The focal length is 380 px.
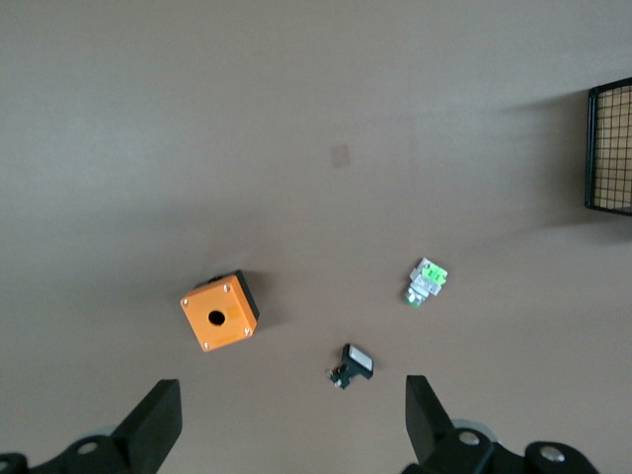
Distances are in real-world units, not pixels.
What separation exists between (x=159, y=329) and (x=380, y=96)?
45.3 cm

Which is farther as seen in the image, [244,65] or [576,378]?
[576,378]

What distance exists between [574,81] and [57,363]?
829 millimetres

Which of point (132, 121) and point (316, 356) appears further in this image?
point (316, 356)

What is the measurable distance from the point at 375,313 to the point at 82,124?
0.475 metres

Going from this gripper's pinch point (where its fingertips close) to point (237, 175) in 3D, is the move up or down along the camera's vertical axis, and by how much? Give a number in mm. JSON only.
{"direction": "up", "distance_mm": 151}

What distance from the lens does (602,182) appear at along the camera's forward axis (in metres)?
0.512

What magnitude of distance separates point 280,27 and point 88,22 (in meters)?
0.241

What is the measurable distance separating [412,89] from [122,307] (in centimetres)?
50.5

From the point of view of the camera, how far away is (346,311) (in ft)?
1.824

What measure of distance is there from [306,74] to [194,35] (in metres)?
0.149

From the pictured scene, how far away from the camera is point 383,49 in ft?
1.577

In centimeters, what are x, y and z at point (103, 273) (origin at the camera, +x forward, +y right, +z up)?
(54.5, -31.0, -4.6)

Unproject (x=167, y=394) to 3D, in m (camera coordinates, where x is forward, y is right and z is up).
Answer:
(0.136, -0.054, -0.055)

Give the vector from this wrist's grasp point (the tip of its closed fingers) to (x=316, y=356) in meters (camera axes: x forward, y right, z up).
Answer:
(0.407, 0.006, -0.111)

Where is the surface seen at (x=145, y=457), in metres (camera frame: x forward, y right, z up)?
(0.120, -0.055, -0.068)

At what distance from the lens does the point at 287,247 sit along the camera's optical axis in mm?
536

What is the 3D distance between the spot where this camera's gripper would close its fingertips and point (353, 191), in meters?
0.382

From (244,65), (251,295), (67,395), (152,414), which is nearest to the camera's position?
(152,414)

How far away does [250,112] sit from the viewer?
0.498 metres

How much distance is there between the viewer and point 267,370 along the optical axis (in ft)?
1.895

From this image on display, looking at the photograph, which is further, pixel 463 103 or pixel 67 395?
pixel 67 395

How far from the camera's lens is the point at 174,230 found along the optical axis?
0.531m

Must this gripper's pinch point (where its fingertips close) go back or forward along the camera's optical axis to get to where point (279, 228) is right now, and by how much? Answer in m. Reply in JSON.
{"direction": "forward", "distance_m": 0.366}

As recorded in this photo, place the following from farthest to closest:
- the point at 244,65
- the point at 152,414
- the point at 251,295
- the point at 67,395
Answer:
the point at 67,395, the point at 251,295, the point at 244,65, the point at 152,414

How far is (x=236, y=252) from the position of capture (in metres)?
0.538

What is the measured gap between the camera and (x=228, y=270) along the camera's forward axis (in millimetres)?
543
